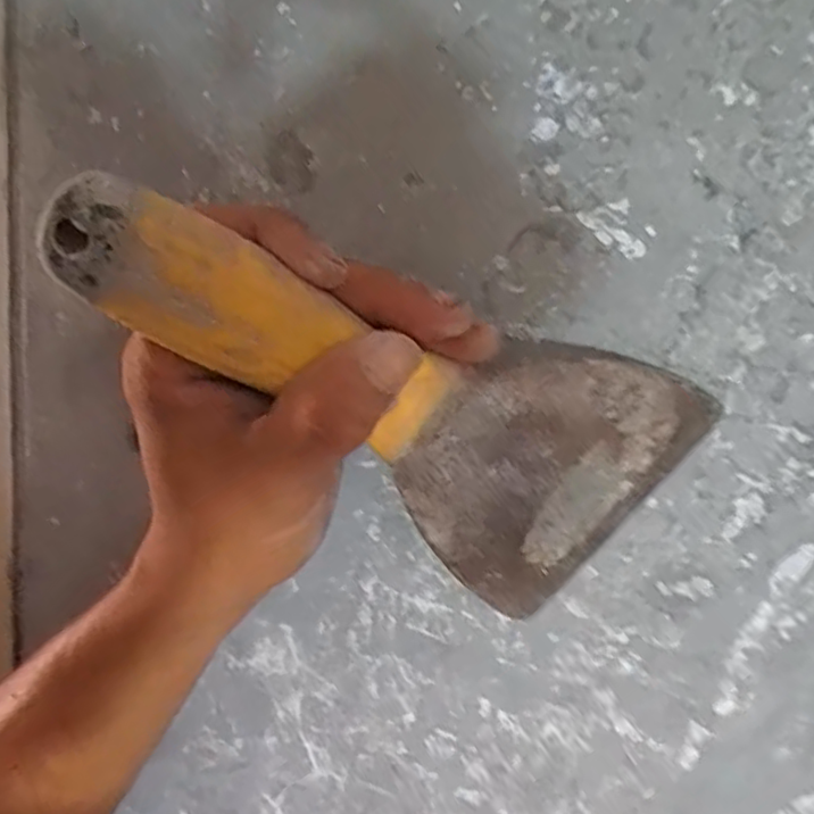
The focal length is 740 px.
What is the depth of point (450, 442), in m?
0.181
